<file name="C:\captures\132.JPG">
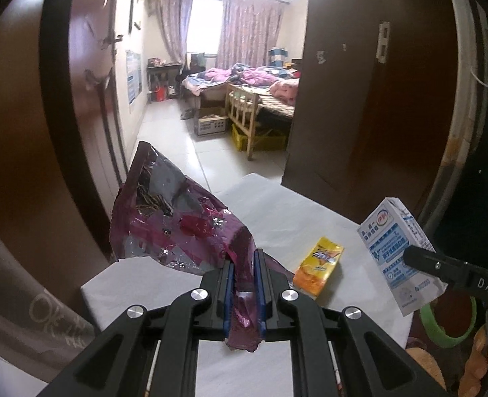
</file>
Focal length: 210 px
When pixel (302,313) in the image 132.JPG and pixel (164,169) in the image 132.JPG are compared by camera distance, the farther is pixel (164,169) in the image 132.JPG.
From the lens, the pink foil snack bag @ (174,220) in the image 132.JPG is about 11.3 cm away.
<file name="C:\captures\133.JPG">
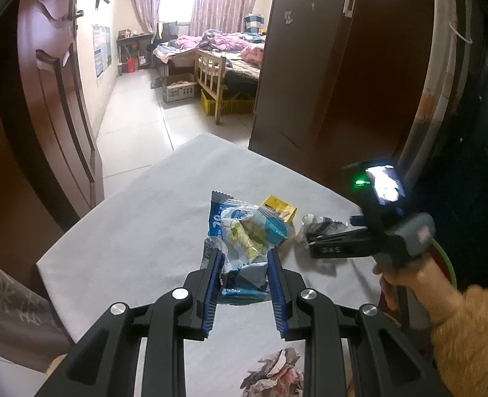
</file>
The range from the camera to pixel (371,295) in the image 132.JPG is 31.5 cm.
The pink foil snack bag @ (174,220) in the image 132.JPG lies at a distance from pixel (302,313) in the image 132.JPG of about 8.3 cm.
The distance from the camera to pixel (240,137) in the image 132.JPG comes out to 170.8 cm.
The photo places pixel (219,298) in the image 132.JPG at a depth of 7.4 cm.
